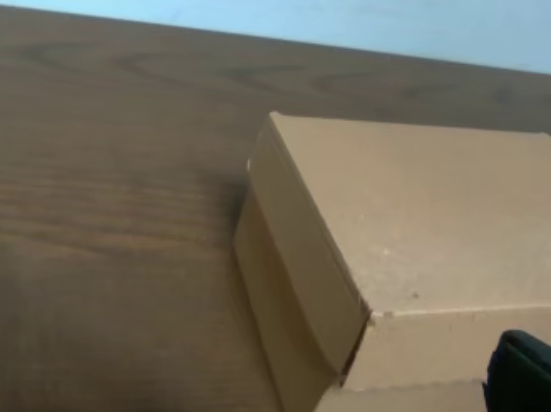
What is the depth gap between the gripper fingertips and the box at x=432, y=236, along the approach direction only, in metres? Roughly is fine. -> 0.12
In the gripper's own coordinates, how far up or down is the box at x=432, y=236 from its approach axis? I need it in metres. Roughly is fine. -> 0.06 down
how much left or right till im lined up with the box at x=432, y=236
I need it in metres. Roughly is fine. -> 0.09 to the right
